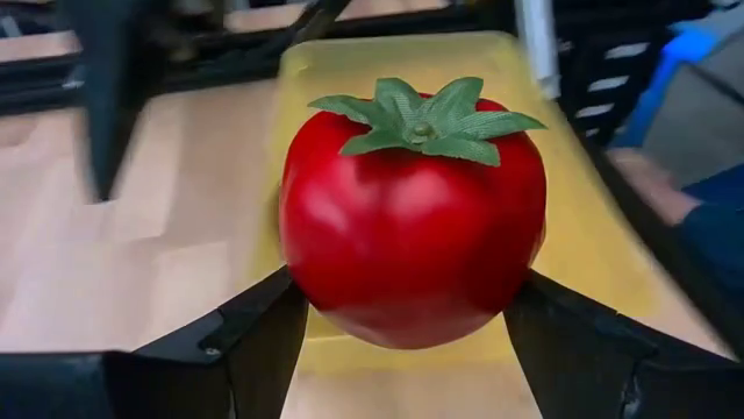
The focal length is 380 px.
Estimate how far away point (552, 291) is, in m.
0.085
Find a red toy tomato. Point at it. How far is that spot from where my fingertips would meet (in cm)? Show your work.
Where the fingertips would meet: at (410, 279), depth ≈ 11.0 cm
Red toy tomato: at (412, 207), depth ≈ 7.1 cm
Ahead = object depth - fingertip depth = 7.1 - 11.0 = -3.9 cm
Right of the fingertips ≈ -0.3 cm
Down from the fingertips ≈ -2.0 cm
Total distance = √(ahead² + right² + down²) = √((-3.9)² + (-0.3)² + (-2.0)²) = 4.4 cm
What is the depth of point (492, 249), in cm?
7.6
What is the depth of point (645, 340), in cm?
6.3
